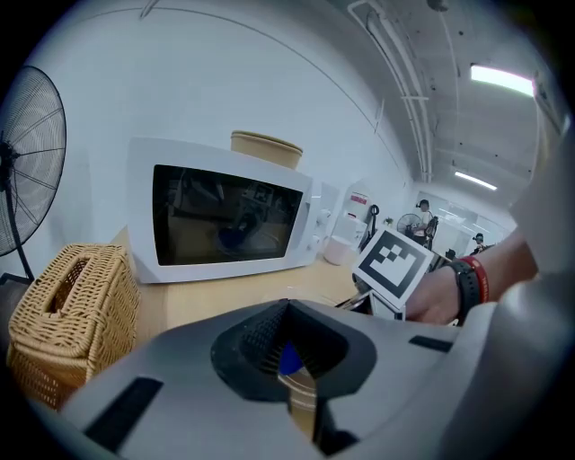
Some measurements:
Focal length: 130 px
Any idea how far the spot at [395, 140] is from the spot at [226, 176]?
A. 124.5 in
B. 270.9 in
C. 589.7 in
D. 1283.5 in

A. 124.5 in

please estimate depth for the spot at [226, 176]
A. 4.5 in
B. 7.8 in

B. 7.8 in

Judging from the image, how far is the spot at [307, 138] from the spot at [225, 328]?
A. 51.3 in
B. 33.1 in

A. 51.3 in

The spot at [258, 225] or the spot at [308, 172]: which one is farther away from the camera?
A. the spot at [258, 225]
B. the spot at [308, 172]

B. the spot at [308, 172]

